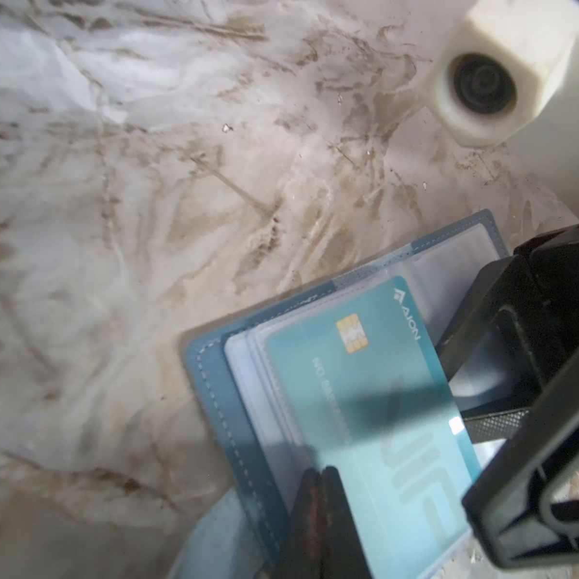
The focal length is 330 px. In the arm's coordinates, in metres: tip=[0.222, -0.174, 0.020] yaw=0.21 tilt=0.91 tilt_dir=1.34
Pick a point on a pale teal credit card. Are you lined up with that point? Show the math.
Pale teal credit card: pixel (362, 382)
Going straight down, the gripper lands at: (303, 479)
Gap right in the picture ≈ 0.013 m
Gap up in the picture ≈ 0.028 m
Picture right, in the arm's axes = (cos(yaw), sin(yaw)) = (cos(0.21), sin(0.21)) = (0.978, 0.208)
Picture up, in the arm's axes = (-sin(yaw), cos(yaw)) = (-0.208, 0.978)
Move = gap right * picture right + gap up * picture up = 0.013 * (0.978, 0.208) + 0.028 * (-0.208, 0.978) = (0.007, 0.030) m
New position = tip + move = (0.222, -0.174) + (0.007, 0.030) = (0.229, -0.144) m
Distance to move = sqrt(0.007^2 + 0.030^2) = 0.031 m
Lined up (within 0.02 m)? 0.031 >= 0.02, so no
